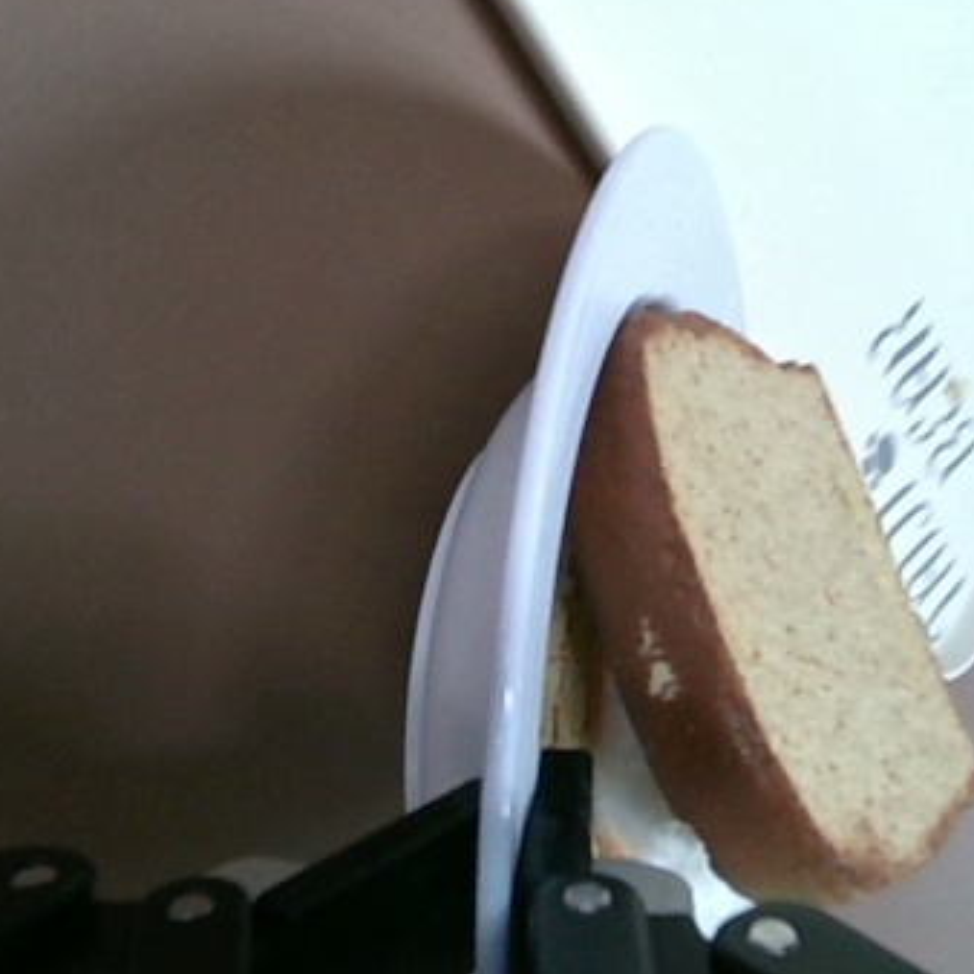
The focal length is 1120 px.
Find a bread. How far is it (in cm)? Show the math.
Pixel: (762, 638)
Edges: (628, 319), (866, 891)
Size in the image = √((866 - 628)² + (891 - 319)²) = 620 px
True size ≈ 9.6 cm
Distance from the camera = focal length · true size / size in the image = 1120 · 9.6 / 620 = 17.3 cm
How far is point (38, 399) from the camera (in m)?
0.196
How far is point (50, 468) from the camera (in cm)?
19.9
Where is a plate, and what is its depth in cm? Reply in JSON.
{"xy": [652, 246], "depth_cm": 19.6}
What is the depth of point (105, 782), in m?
0.218
